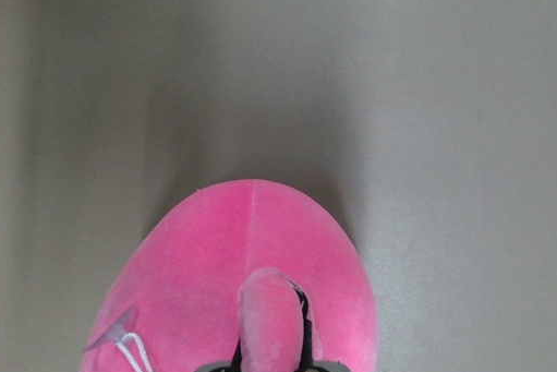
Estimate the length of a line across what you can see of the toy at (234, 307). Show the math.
True size ≈ 12.9 cm
Edge pixels: (117, 279), (376, 341)
Size in pixels = sqrt((376 - 117)^2 + (341 - 279)^2) = 266 px
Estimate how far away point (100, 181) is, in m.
0.306
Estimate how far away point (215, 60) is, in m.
0.305
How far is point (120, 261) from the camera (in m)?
0.303
